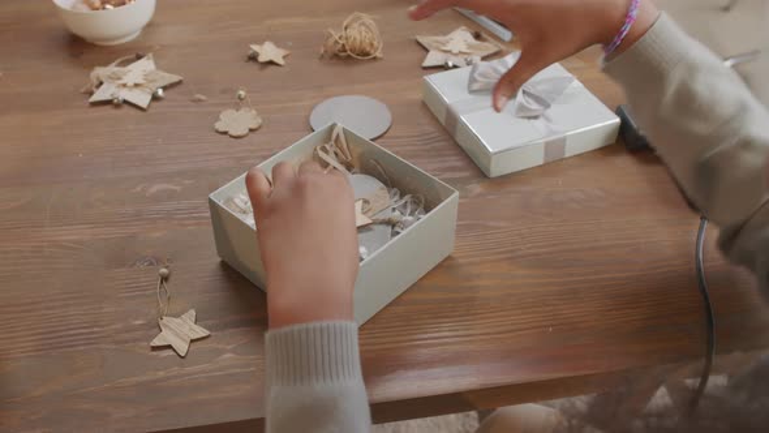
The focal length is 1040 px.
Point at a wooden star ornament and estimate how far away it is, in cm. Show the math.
Location: (129, 82)
Edge pixels: (86, 88), (180, 77)
Apparent span = sqrt((180 - 86)**2 + (88 - 77)**2) = 95 px
True span ~ 9.6 cm
Distance from the camera = focal length * true span / apparent span = 1040 * 9.6 / 95 = 105.1 cm
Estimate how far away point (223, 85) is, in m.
1.06
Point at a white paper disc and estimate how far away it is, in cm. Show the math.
Location: (353, 115)
Edge pixels: (313, 111), (391, 119)
Apparent span = sqrt((391 - 313)**2 + (119 - 111)**2) = 78 px
True span ~ 7.7 cm
Distance from the camera = focal length * true span / apparent span = 1040 * 7.7 / 78 = 102.7 cm
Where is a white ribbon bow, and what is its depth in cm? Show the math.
Location: (527, 93)
Edge pixels: (471, 71), (559, 97)
Apparent span = sqrt((559 - 471)**2 + (97 - 71)**2) = 92 px
True span ~ 8.8 cm
Distance from the camera = focal length * true span / apparent span = 1040 * 8.8 / 92 = 99.5 cm
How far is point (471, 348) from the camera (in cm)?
80.7
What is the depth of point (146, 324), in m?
0.82
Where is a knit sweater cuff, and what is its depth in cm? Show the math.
Location: (313, 354)
Edge pixels: (267, 359), (357, 350)
Apparent span = sqrt((357 - 267)**2 + (359 - 350)**2) = 90 px
True span ~ 6.5 cm
Distance from the camera = focal length * true span / apparent span = 1040 * 6.5 / 90 = 75.1 cm
